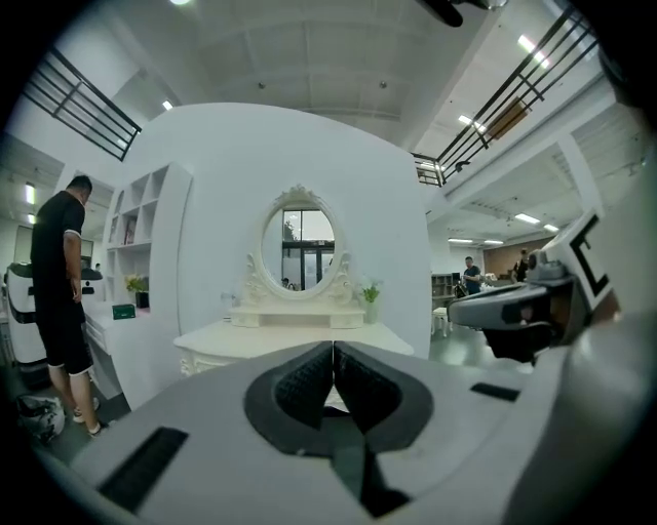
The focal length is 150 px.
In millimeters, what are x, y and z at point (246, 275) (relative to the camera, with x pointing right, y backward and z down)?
(-518, -884, 73)

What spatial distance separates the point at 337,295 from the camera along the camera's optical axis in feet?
2.900

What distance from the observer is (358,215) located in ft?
3.177

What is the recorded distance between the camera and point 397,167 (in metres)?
1.045

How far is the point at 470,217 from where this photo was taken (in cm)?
307.7

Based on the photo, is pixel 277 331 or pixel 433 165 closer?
pixel 277 331

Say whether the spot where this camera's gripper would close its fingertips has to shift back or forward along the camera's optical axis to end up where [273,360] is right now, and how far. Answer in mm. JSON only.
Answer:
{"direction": "back", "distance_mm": 37}

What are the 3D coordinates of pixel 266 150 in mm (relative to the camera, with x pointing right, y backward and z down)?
(-503, -996, -891)

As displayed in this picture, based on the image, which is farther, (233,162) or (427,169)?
(427,169)

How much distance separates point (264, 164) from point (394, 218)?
1027 mm

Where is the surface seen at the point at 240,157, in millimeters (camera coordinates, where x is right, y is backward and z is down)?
(-718, -985, -851)

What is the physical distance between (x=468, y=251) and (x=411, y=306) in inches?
205.53

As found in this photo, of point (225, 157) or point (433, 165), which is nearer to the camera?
point (225, 157)

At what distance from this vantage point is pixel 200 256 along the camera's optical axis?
0.908 metres

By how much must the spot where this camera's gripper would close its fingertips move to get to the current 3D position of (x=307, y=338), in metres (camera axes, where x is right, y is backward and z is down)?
(-0.111, -0.532, 0.283)

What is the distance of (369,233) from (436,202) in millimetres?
3000

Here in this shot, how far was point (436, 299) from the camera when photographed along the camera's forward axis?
3.767m

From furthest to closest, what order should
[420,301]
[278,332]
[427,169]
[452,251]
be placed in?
1. [452,251]
2. [427,169]
3. [420,301]
4. [278,332]

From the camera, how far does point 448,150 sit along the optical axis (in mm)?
2463

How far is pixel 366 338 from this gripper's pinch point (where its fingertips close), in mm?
609

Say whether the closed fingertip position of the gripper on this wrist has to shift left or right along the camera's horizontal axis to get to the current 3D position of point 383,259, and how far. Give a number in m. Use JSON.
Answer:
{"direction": "right", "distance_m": 0.326}

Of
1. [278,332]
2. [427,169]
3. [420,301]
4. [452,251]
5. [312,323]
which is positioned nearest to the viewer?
[278,332]

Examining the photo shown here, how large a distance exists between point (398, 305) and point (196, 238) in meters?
1.496

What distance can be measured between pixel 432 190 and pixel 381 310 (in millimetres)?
3350

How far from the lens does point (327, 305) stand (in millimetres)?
878

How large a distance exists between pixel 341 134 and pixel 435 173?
10.369 feet

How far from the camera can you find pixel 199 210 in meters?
0.939
